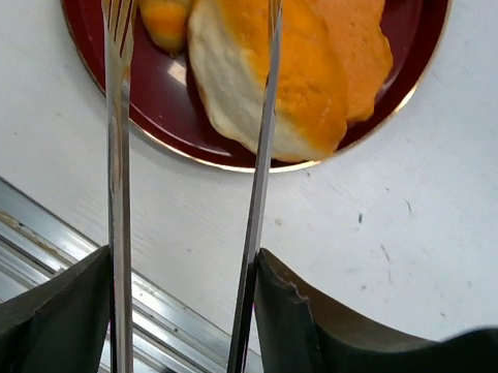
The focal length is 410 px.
If this photo were cropped to just its right half, would most of the dark red plate at (166, 111) survive the crop? no
In photo terms, if a rope tied to the dark red plate at (166, 111) is pulled rightwards, does the dark red plate at (166, 111) move toward the centre or away from the centre? toward the centre
